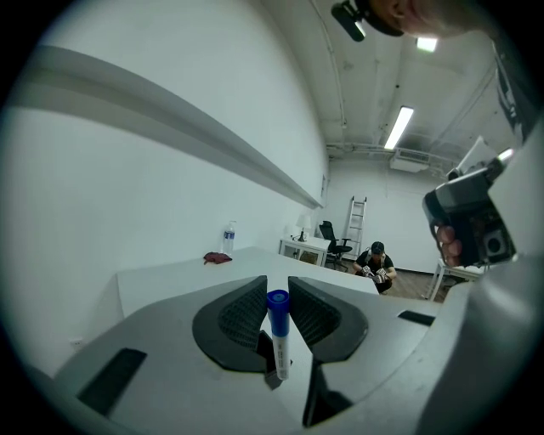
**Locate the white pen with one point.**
x=279, y=334

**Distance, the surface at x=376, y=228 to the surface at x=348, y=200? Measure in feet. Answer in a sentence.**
Between the surface at x=376, y=228 and the surface at x=348, y=200, the distance is 3.5 feet.

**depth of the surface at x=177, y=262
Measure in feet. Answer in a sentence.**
Seen from the camera, the surface at x=177, y=262 lies at a depth of 1.7 feet.

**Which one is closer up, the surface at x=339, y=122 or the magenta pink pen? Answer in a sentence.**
I don't see a magenta pink pen.

